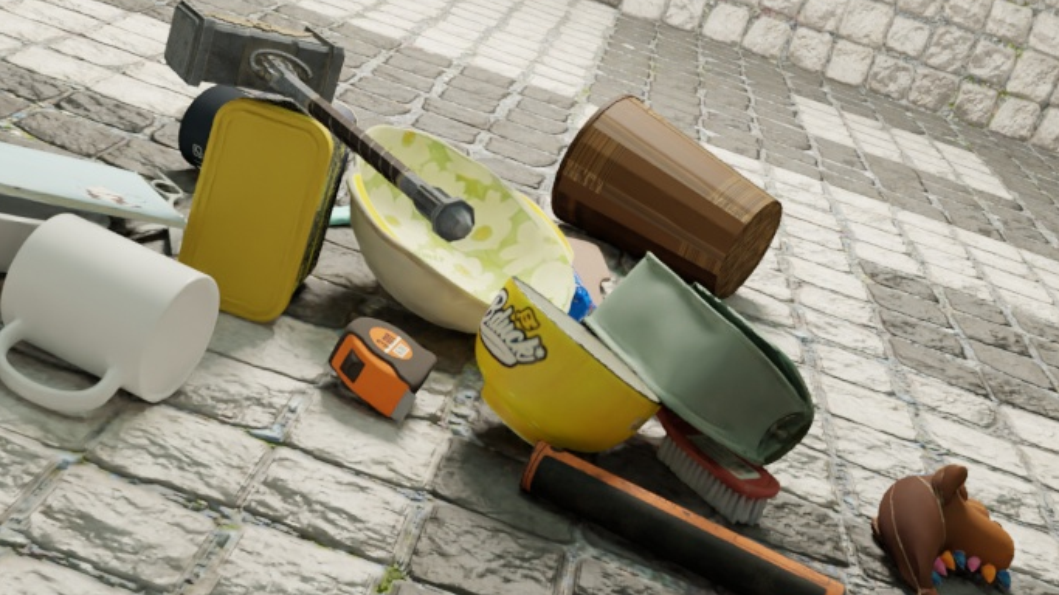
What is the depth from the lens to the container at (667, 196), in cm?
126.2
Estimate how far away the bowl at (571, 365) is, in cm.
84.6
